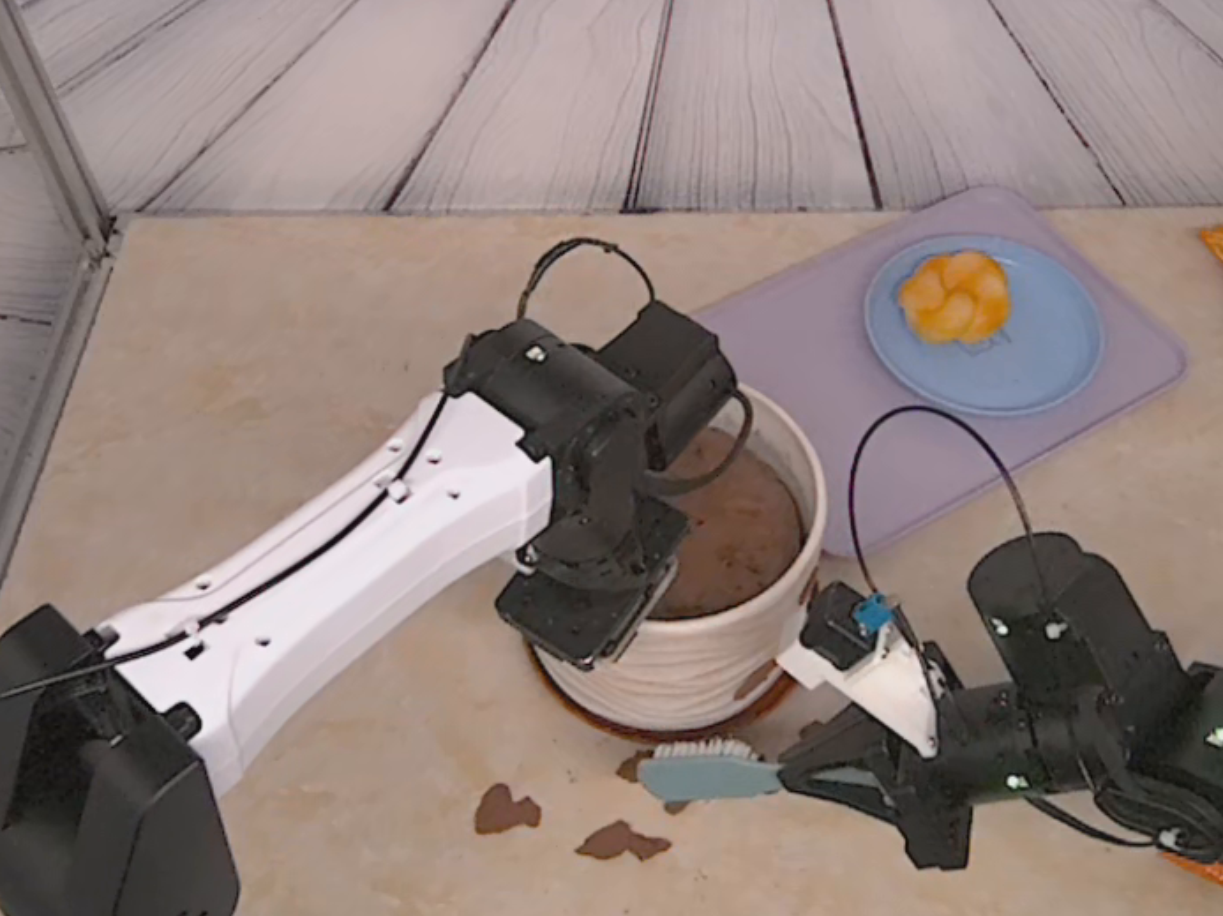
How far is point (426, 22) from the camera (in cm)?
111.6
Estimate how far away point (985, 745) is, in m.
0.66
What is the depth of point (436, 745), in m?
0.92
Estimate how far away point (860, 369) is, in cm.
111.0
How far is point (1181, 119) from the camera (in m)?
1.20
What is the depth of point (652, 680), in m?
0.84
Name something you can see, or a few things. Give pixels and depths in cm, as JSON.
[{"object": "golden knotted bread roll", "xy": [955, 299], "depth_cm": 112.3}, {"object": "lilac plastic tray", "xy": [1130, 357], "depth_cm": 111.9}, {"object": "blue round plate", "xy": [1047, 352], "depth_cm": 112.6}, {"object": "small brown mud flake", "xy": [615, 837], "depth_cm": 87.1}]
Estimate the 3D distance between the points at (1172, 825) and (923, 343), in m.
0.58
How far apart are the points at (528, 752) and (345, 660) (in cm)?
43.8
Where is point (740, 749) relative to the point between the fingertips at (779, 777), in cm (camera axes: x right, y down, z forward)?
-2.0, -0.7, 2.6
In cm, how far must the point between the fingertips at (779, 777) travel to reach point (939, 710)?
11.3
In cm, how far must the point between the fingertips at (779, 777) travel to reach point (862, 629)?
13.5
